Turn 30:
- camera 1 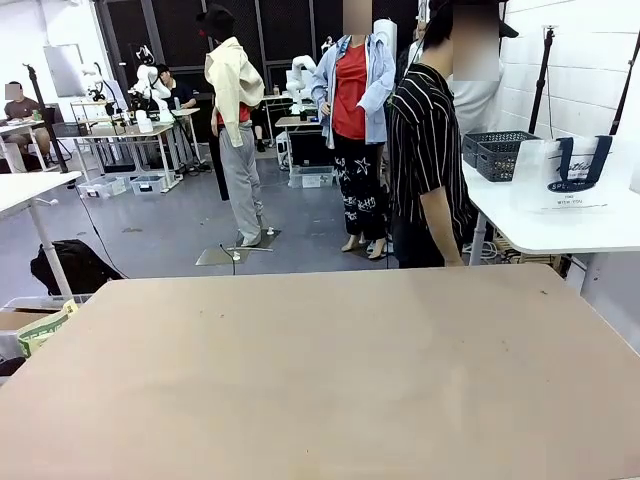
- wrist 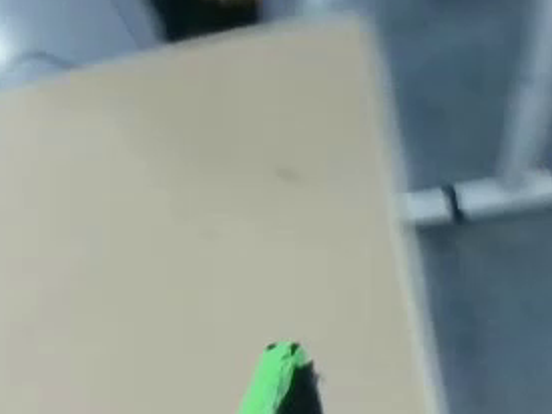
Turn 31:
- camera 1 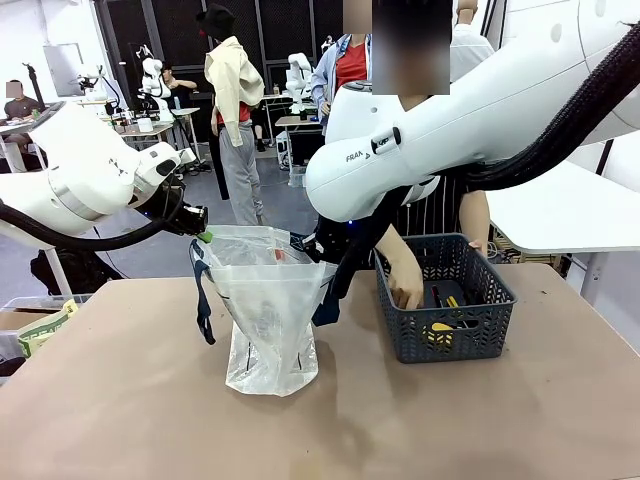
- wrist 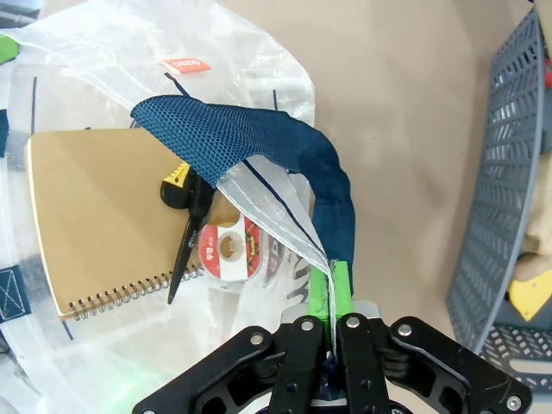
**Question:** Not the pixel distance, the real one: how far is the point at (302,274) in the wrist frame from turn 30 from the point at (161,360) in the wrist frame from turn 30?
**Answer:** Roughly 4.3 inches.

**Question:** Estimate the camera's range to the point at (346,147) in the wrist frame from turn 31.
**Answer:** Roughly 9.1 inches.

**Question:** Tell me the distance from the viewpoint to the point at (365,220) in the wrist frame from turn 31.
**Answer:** Roughly 9.2 inches.

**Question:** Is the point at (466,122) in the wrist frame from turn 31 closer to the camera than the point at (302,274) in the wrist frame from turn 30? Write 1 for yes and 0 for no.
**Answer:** 1

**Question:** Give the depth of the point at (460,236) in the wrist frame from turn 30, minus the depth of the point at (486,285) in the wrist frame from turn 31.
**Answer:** 49.0 inches.

